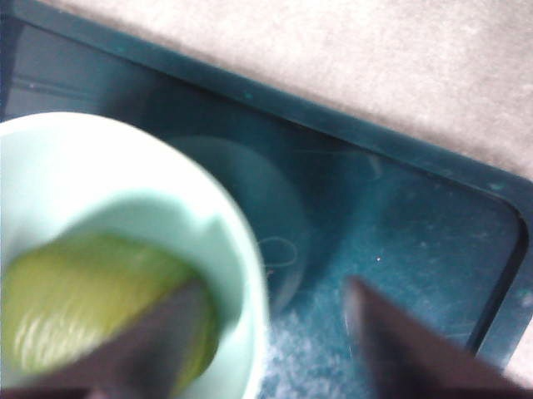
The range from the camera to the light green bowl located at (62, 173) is 4.8 in.
